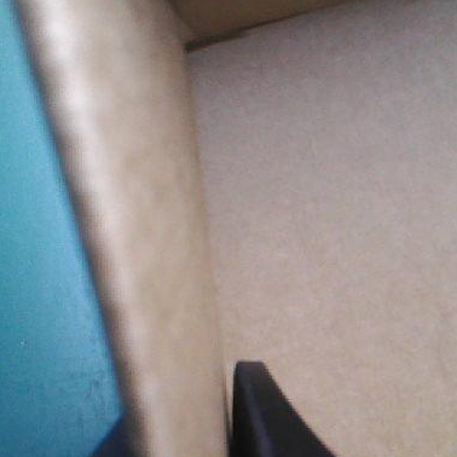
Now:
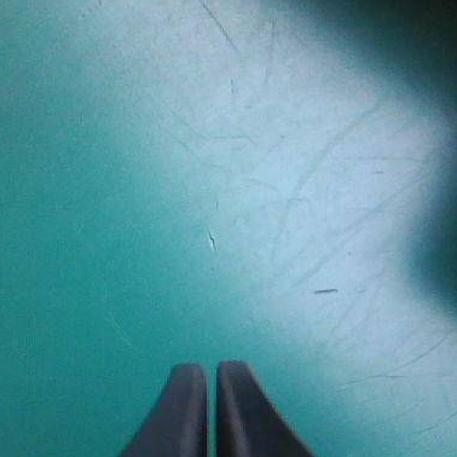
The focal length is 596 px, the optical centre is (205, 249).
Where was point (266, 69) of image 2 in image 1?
out of view
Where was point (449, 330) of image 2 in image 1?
out of view
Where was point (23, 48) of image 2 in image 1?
out of view
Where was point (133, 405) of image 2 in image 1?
out of view
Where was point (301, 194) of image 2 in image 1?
out of view
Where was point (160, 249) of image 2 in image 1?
out of view
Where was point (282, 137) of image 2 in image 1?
out of view
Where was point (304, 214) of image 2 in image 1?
out of view
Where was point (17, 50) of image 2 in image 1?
out of view
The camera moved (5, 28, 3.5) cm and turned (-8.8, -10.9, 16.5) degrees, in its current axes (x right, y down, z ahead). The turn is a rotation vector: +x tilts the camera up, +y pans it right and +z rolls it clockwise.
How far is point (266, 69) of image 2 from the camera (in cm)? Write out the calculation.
Same point in image 1: out of view, so can't triangulate
Depth ≈ 26.5 cm
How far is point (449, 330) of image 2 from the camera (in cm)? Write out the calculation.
Same point in image 1: out of view, so can't triangulate
Depth ≈ 23.4 cm
